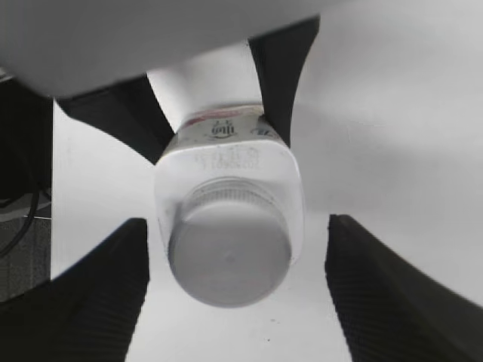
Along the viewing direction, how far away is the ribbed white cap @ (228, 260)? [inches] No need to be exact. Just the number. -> 4
